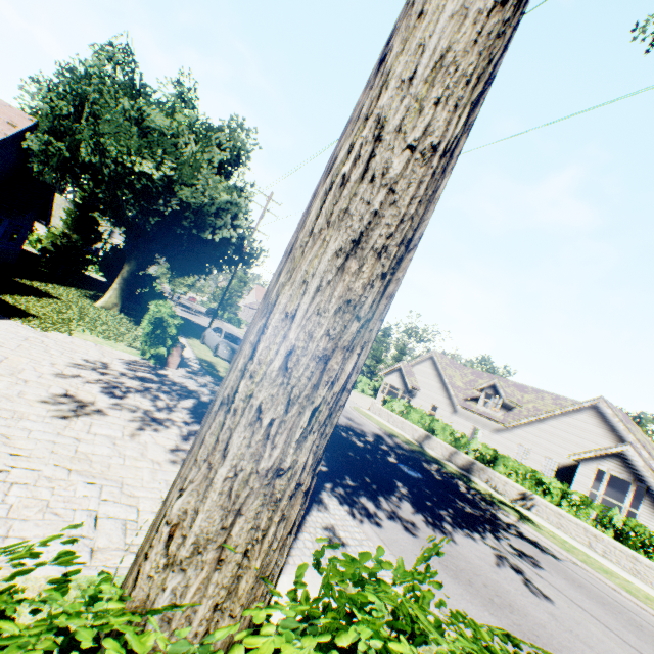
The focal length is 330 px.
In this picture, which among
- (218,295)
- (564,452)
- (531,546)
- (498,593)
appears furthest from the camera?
(218,295)

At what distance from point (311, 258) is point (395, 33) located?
92 centimetres

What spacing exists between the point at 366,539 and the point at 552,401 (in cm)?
2947

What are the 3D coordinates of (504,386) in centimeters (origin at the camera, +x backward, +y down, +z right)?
(-2859, 523, 1550)

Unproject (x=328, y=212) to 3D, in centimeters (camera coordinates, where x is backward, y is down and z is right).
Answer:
(-116, -41, 1)

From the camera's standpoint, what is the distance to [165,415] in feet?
26.1

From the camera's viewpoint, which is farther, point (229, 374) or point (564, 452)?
point (564, 452)

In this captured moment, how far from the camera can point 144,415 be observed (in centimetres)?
747

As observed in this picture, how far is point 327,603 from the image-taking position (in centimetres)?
136

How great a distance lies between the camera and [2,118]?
15609mm

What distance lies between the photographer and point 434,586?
178cm

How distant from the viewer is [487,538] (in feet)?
30.7

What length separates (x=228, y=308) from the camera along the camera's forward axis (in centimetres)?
6275

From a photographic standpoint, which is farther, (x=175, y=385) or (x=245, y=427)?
(x=175, y=385)

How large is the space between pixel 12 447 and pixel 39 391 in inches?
88.5

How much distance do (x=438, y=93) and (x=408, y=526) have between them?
28.6ft

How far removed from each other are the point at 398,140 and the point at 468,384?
119 feet

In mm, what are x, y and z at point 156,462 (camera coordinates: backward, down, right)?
(-5812, 2407, -3024)

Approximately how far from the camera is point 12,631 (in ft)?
2.89

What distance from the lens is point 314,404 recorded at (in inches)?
46.0

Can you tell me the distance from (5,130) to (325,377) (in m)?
22.6

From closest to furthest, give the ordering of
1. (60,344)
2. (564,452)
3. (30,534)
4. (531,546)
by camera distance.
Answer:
(30,534), (60,344), (531,546), (564,452)

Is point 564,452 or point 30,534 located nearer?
point 30,534
